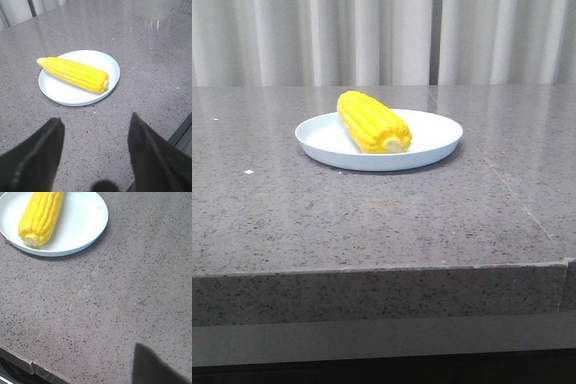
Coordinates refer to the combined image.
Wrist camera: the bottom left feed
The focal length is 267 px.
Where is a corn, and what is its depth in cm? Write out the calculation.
Pixel: (42, 208)
Opposite edges: (28, 203), (58, 215)
Size in the image = √((58 − 28)² + (215 − 203)²) = 32 px
Actual size ≈ 4.9 cm
Distance from the camera = focal length × actual size / size in the image = 267 × 4.9 / 32 = 40.9 cm
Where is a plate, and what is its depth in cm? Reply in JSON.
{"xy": [81, 223], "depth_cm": 45.1}
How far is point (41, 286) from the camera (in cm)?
37.7
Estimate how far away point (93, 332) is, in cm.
33.9
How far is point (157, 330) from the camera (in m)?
0.344
